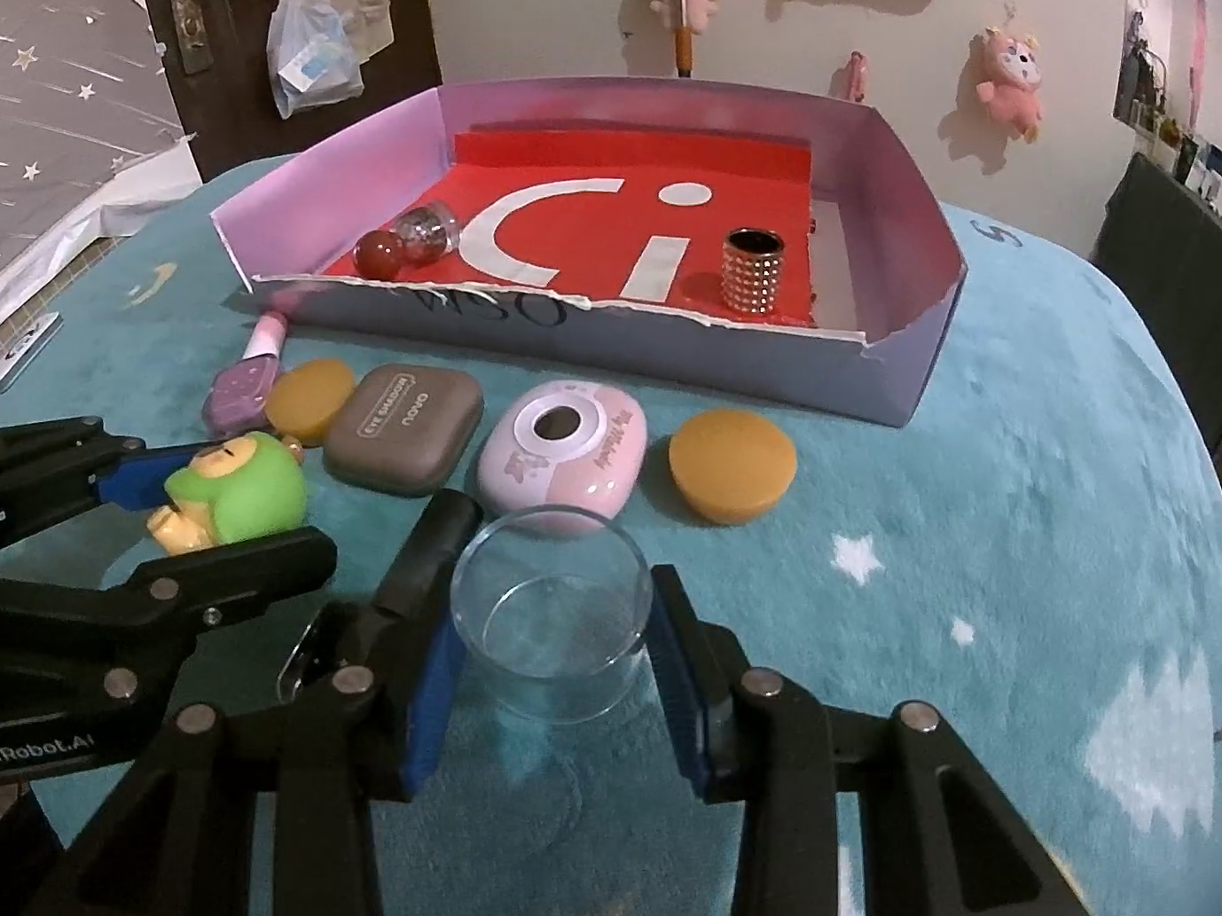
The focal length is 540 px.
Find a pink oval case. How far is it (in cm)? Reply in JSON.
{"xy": [570, 444], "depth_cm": 14.8}
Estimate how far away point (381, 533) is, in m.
0.163
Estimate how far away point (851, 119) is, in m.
0.256
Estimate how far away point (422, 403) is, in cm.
17.5
